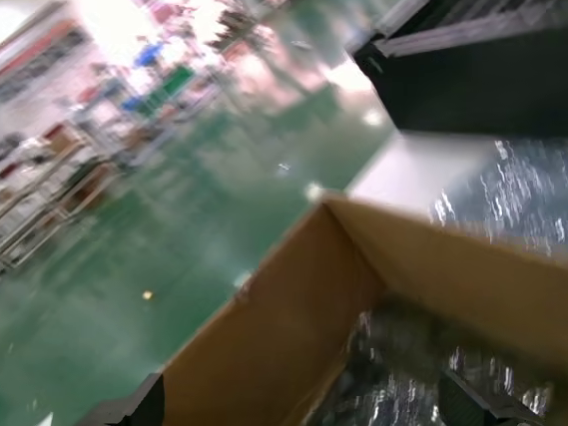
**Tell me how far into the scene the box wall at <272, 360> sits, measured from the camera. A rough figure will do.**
0.38m

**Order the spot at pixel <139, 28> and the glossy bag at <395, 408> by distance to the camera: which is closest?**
The glossy bag at <395, 408>

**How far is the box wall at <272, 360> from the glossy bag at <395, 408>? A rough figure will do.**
0.12m

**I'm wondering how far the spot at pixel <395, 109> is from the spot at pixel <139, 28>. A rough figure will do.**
7.69m

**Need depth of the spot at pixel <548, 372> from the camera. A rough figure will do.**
0.28m

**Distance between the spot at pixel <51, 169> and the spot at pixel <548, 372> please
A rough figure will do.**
6.97m

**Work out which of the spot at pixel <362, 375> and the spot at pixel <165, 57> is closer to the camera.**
The spot at pixel <362, 375>

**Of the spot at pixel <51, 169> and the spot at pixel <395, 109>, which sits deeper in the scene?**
The spot at pixel <51, 169>

